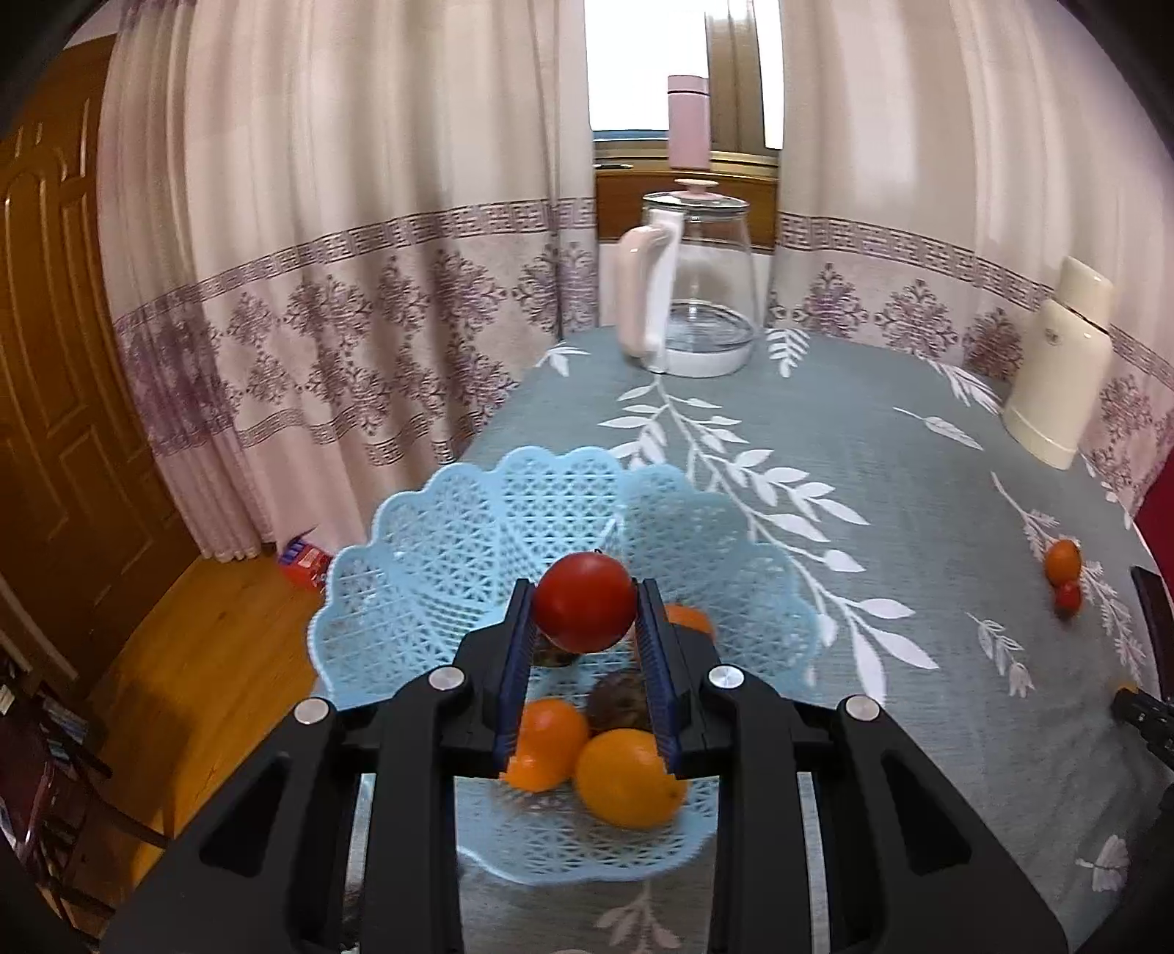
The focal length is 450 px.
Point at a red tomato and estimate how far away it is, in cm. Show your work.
Position in the image: (585, 601)
Endpoints: (533, 603), (635, 603)
Size in pixels = 635 − 533 = 102 px
Physical size ≈ 2.6 cm
Distance from the camera = focal length × physical size / size in pixels = 450 × 2.6 / 102 = 11.5 cm
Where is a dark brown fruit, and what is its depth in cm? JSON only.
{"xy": [618, 700], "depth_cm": 17.0}
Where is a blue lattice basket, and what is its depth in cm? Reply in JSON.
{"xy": [412, 579], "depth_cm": 21.4}
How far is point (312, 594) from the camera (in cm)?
112.2
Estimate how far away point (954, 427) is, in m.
0.37
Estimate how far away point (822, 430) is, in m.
0.37
